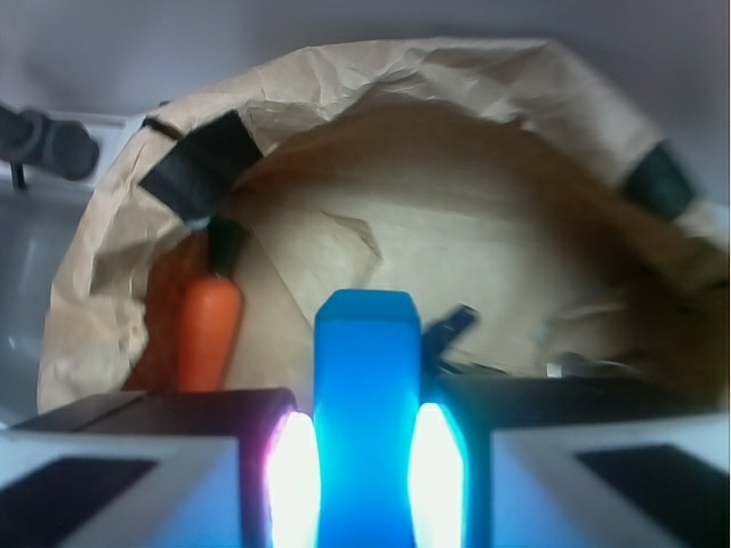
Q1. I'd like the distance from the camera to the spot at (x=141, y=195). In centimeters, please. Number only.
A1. 11.6

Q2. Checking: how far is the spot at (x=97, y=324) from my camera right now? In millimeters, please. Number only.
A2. 114

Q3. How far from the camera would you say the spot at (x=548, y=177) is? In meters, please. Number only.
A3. 0.202

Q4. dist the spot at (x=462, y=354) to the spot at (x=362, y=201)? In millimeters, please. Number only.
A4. 105

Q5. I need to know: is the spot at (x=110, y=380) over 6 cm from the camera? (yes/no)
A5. Yes

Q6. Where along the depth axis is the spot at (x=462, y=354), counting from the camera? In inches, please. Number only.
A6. 8.5

